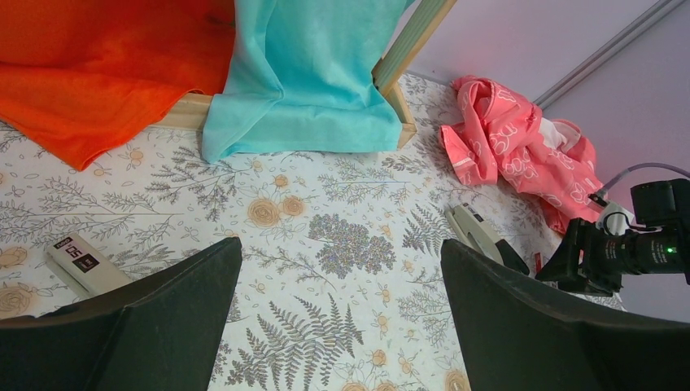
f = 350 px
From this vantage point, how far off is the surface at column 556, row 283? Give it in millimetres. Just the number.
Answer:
569
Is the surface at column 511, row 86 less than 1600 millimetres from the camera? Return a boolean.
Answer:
True
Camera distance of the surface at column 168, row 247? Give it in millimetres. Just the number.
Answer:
361
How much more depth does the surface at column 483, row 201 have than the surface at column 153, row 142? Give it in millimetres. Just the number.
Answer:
239
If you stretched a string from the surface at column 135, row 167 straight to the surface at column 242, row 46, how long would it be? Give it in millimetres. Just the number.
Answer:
180
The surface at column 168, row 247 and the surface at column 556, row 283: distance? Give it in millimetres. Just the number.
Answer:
576
